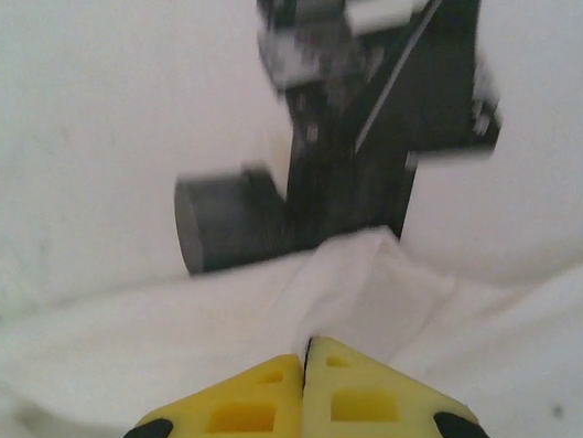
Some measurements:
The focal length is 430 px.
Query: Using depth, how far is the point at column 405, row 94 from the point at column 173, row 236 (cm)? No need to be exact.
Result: Best guess: 9 cm.
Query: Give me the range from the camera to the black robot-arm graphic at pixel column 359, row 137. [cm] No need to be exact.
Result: About 13 cm.
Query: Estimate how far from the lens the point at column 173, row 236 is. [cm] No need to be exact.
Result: The point at column 173, row 236 sits about 15 cm away.
